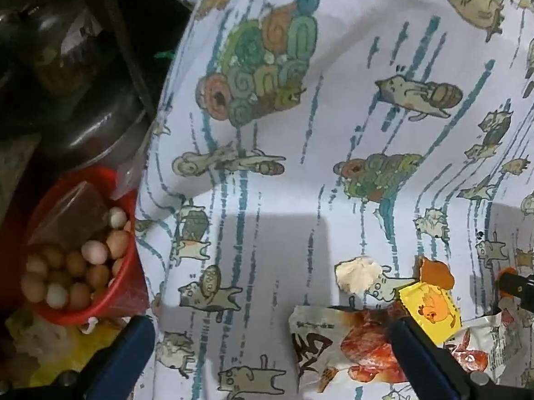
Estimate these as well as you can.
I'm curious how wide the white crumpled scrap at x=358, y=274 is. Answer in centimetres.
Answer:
3.0 cm
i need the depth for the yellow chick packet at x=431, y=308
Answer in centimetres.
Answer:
20.7 cm
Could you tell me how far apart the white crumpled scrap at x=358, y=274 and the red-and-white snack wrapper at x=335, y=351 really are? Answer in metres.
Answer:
0.070 m
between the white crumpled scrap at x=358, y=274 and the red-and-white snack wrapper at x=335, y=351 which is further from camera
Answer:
The white crumpled scrap
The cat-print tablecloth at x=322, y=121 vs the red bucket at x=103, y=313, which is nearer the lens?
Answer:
The cat-print tablecloth
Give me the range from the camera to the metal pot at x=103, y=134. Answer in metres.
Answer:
0.351 m
